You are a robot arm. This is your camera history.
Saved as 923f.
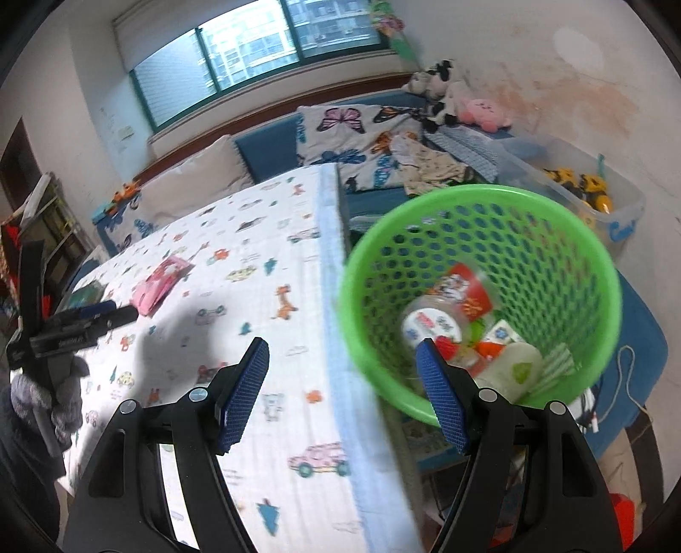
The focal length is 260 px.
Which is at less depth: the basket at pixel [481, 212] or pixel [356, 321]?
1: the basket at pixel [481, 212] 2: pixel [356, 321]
2
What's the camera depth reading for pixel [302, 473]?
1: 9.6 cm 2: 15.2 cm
2
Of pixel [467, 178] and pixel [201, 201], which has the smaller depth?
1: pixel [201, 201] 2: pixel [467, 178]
2
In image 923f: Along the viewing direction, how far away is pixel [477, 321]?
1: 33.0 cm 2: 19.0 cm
1
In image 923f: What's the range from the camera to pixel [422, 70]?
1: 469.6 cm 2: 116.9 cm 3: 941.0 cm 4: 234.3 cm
2
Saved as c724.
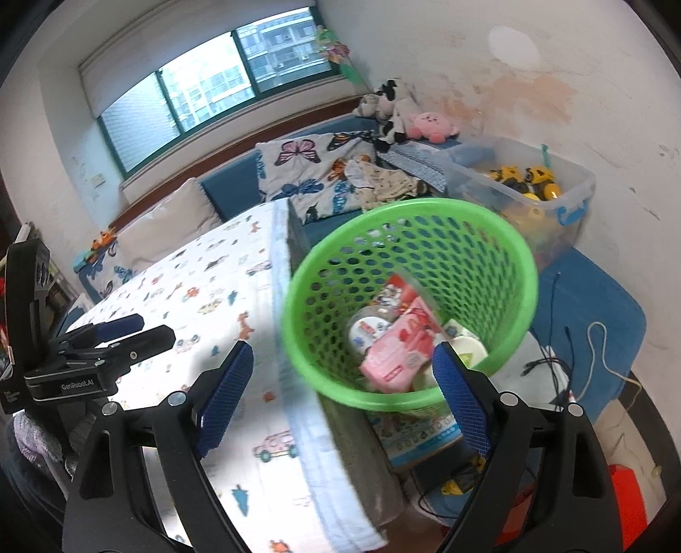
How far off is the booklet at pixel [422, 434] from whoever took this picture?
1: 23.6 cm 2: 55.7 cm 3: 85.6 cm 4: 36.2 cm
4
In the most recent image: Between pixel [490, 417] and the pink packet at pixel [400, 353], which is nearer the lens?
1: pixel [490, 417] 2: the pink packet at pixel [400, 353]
1
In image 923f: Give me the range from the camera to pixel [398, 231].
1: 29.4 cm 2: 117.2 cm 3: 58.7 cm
1
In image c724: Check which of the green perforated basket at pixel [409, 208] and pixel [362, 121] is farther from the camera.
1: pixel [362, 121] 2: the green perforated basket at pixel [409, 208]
1
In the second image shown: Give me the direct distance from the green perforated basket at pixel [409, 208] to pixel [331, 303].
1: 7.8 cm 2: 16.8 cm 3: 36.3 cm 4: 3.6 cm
2
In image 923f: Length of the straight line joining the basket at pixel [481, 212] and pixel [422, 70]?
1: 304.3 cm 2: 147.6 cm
2
